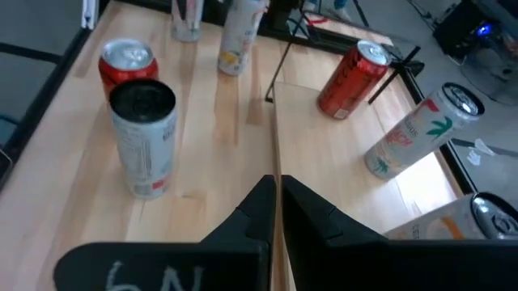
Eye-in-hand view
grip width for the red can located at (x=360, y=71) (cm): 6.0
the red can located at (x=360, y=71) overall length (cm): 12.8
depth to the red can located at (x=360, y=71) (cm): 37.1
